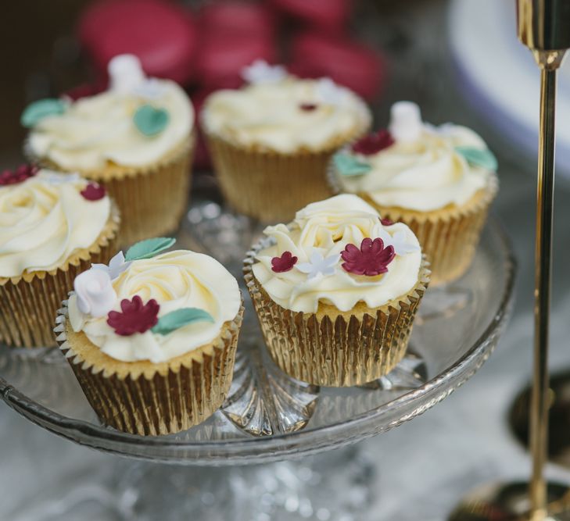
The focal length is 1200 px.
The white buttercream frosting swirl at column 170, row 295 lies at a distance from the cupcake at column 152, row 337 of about 2.1 centimetres.
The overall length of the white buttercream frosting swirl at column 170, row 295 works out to 5.9 centimetres.
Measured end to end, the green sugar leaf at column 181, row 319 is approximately 2.0 centimetres.
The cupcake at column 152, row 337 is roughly 6.9 centimetres across.
